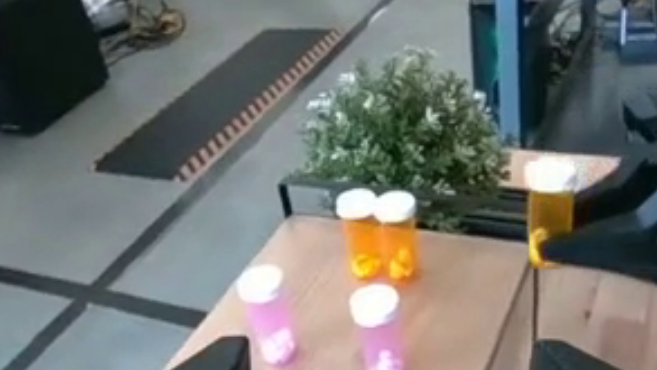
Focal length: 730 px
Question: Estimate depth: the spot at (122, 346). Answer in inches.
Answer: 79.4 inches

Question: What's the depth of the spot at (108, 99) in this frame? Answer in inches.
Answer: 139.5 inches

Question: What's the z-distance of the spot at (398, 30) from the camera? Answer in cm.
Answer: 370.0 centimetres

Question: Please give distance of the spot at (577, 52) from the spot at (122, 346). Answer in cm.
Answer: 190.3 centimetres

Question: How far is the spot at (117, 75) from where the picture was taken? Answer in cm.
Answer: 381.5 centimetres

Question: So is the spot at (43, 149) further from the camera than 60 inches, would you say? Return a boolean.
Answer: true

